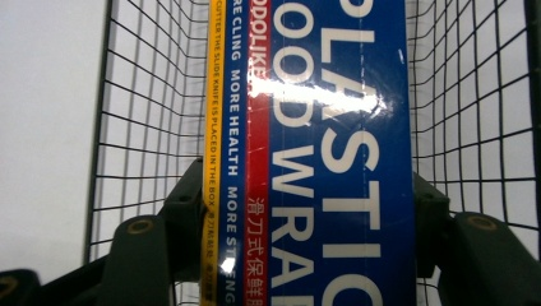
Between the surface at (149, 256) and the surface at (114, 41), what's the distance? 20.9 centimeters
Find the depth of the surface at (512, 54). 14.4 centimeters
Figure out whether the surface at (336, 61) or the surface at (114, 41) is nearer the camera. the surface at (336, 61)
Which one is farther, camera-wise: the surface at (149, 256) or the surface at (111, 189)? the surface at (111, 189)
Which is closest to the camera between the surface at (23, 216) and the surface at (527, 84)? the surface at (527, 84)
